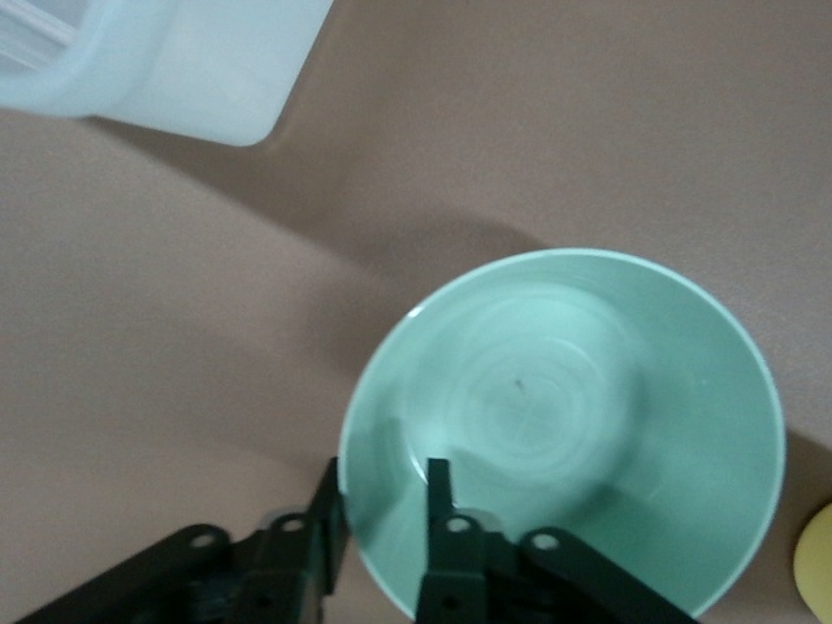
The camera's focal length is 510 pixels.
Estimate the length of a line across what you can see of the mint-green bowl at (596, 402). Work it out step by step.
Physical size ≈ 11.4 cm
Edge pixels: (342, 434), (782, 430)
Size in pixels = √((782 − 342)² + (434 − 430)²) = 440 px
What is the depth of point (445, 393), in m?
0.169
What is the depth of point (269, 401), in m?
0.179
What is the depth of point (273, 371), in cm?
17.7
